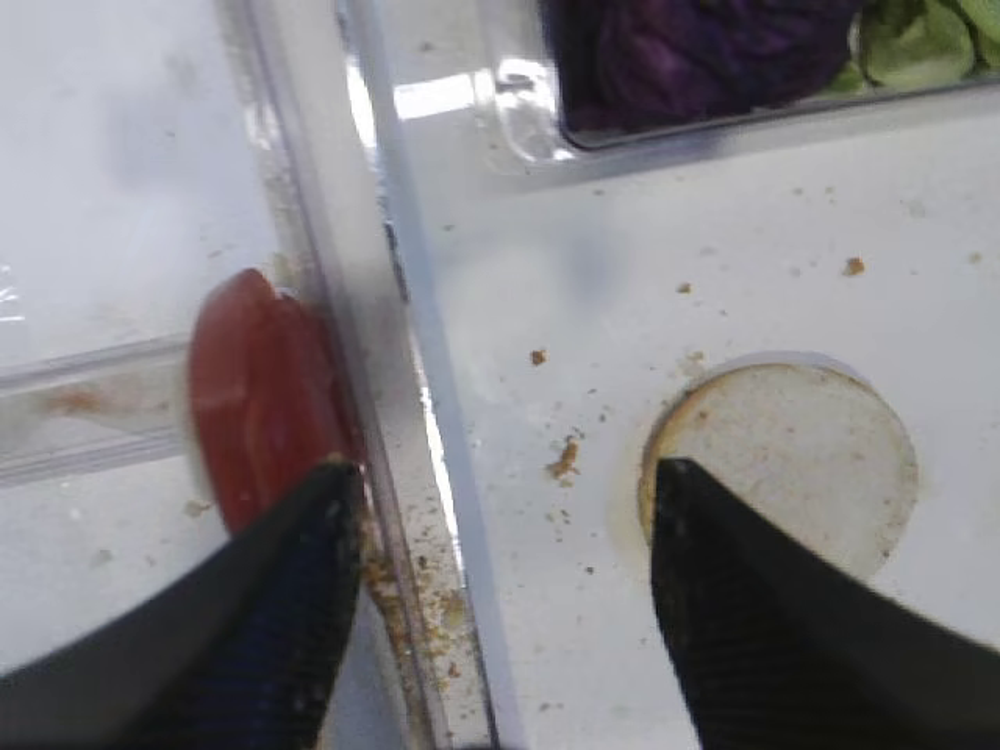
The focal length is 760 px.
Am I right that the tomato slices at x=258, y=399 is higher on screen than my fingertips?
Yes.

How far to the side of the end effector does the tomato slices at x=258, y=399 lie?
Around 5.5 cm to the left.

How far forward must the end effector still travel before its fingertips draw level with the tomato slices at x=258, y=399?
5.4 cm more.

